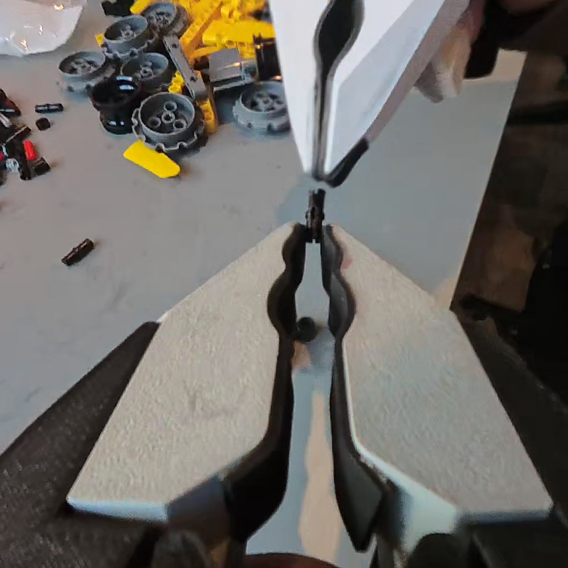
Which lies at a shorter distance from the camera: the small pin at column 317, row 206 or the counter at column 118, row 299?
The small pin is the nearer one.
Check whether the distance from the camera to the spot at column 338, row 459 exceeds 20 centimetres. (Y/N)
N
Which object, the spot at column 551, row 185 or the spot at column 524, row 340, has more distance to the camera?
the spot at column 551, row 185
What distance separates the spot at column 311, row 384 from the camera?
Around 19.7 centimetres.
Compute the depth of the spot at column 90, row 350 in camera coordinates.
The camera is 21.7 centimetres from the spot at column 90, row 350.
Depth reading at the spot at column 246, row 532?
The camera is 7.6 centimetres from the spot at column 246, row 532.
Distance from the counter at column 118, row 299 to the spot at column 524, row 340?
Roughly 74.5 centimetres in a straight line.
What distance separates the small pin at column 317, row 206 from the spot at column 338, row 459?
I'd say 7.9 centimetres.
